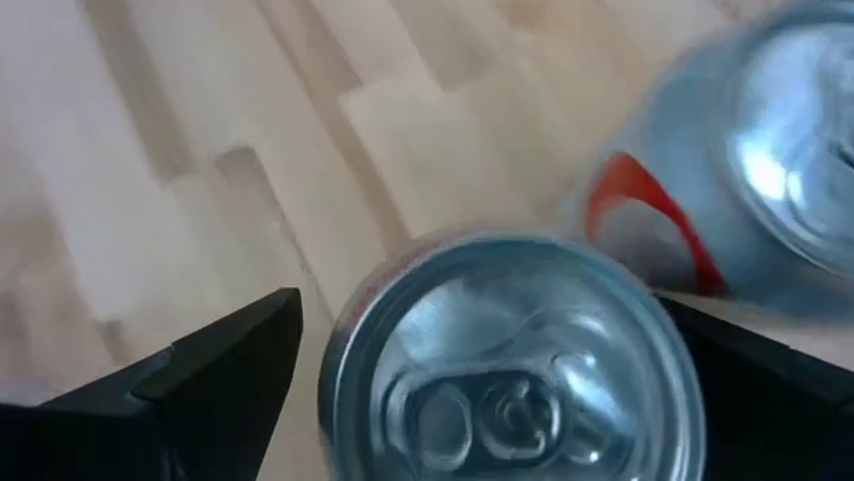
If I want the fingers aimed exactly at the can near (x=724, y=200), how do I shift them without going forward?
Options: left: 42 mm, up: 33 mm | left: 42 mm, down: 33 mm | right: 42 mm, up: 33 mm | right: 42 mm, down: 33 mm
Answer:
right: 42 mm, up: 33 mm
